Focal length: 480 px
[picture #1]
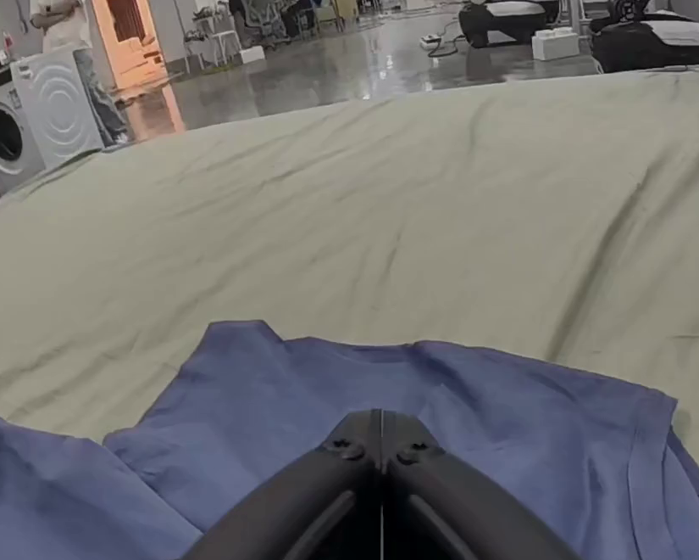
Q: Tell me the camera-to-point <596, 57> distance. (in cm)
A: 212.4 centimetres
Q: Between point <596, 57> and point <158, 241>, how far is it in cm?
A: 244.6 centimetres
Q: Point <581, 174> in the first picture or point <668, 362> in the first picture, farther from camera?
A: point <581, 174> in the first picture
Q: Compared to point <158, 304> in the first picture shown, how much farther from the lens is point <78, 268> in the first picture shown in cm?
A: 11.0 centimetres
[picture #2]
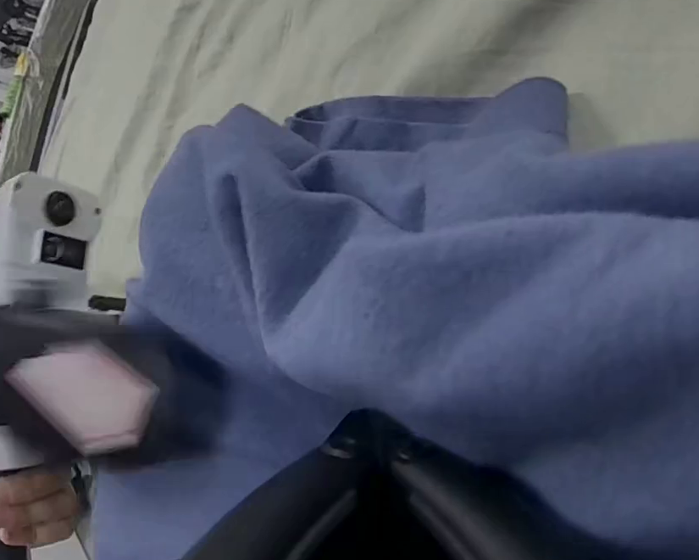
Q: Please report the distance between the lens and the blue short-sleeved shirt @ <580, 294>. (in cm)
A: 6.3 centimetres
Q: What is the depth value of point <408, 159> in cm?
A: 10.5 centimetres
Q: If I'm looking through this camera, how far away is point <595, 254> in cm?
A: 6.3 centimetres
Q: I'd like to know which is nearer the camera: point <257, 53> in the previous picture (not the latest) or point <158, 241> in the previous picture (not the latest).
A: point <158, 241> in the previous picture (not the latest)
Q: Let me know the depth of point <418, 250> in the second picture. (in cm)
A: 7.7 centimetres
